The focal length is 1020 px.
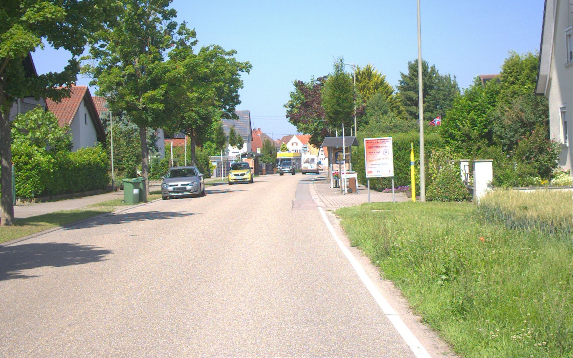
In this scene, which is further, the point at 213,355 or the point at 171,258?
the point at 171,258

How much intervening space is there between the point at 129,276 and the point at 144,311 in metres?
3.35

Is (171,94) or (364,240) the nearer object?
(364,240)

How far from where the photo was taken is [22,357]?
8.05m

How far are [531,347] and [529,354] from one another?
40 cm

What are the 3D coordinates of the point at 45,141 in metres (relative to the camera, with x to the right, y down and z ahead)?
(-11.28, -1.58, 48.16)

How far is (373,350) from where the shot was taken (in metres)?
8.35

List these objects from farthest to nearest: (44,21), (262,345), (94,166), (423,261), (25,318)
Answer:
(94,166), (44,21), (423,261), (25,318), (262,345)

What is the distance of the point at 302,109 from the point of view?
250 feet

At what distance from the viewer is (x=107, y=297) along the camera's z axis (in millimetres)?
11503

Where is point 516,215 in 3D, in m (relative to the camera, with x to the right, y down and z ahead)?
(4.47, 0.78, 19.69)

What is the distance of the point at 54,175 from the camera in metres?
44.4

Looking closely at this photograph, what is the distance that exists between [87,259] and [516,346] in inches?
396

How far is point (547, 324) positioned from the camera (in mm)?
8220

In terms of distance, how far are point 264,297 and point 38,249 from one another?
916cm

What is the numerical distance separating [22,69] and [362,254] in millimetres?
12180

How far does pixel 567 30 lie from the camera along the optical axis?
38248 mm

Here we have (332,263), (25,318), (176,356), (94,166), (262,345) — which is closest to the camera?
(176,356)

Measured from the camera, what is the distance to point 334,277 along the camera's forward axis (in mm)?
13591

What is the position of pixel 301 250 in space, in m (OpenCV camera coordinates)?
(0.30, 1.30, 17.95)

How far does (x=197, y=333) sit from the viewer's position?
29.9 ft

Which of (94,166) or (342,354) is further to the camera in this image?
(94,166)

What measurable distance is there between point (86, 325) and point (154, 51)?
41.3m
